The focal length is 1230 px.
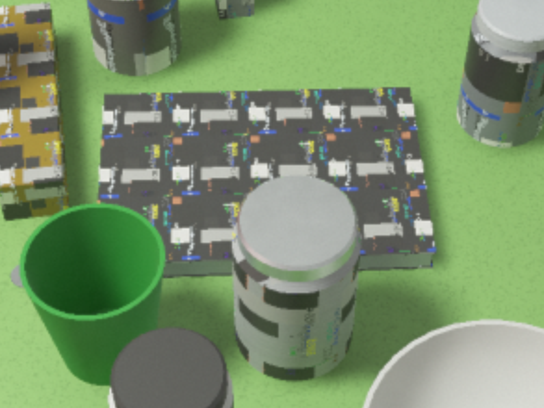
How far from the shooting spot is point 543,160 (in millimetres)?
911

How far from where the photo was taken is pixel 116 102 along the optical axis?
920 mm

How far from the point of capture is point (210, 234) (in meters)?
0.844

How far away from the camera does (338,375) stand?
79.6 centimetres

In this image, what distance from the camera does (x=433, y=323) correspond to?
0.821 m

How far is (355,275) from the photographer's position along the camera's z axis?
735mm

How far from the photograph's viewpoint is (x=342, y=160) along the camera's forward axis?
886 mm

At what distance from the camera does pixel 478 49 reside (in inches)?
33.74

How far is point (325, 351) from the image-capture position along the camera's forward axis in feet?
2.521
